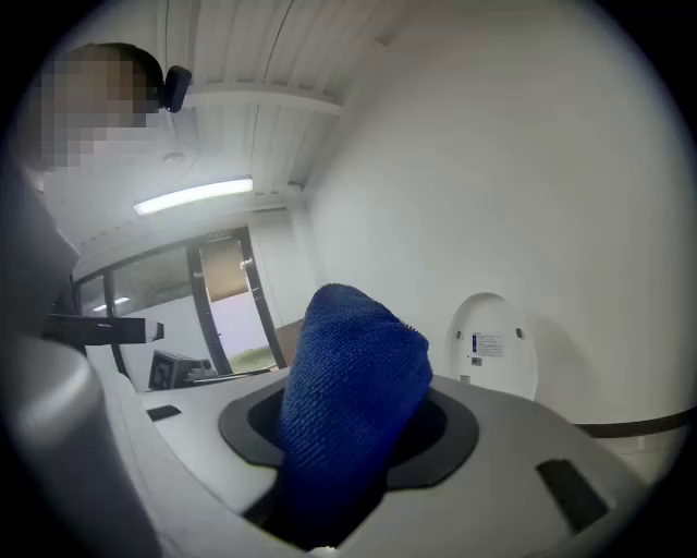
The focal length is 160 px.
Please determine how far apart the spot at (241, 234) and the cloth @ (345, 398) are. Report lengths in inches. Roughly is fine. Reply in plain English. In the real scene, the spot at (241, 234) and the cloth @ (345, 398) are separated by 106 in, point to point.
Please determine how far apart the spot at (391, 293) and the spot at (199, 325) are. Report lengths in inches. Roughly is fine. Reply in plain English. In the real scene, the spot at (391, 293) and the spot at (199, 325) are separated by 100 in, point to point.
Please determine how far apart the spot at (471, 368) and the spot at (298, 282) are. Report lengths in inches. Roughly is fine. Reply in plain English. In the real scene, the spot at (471, 368) and the spot at (298, 282) are separated by 82 in, point to point.
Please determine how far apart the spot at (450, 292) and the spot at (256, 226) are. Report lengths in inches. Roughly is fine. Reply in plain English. In the real scene, the spot at (450, 292) and the spot at (256, 226) are separated by 95 in, point to point.
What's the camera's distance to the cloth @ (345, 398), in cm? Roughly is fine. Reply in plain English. From the lens, the cloth @ (345, 398) is about 5 cm away.
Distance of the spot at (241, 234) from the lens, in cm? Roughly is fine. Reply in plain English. From where the picture was taken, the spot at (241, 234) is about 211 cm away.
